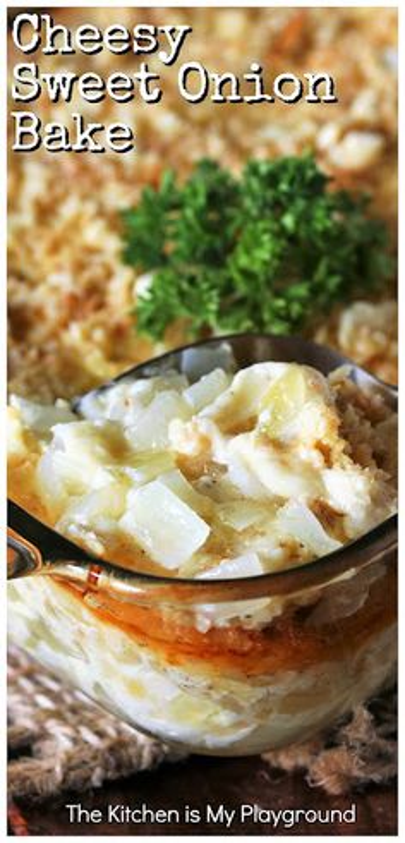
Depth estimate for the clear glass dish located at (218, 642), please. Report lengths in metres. 0.467 metres.
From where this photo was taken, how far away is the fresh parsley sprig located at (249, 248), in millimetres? 597 millimetres.
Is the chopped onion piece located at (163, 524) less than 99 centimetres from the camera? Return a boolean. True
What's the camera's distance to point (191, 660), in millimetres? 471 millimetres.
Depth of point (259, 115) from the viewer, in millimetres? 693 millimetres.
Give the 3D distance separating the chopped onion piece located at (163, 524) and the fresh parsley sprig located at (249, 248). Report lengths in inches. 5.9 inches.
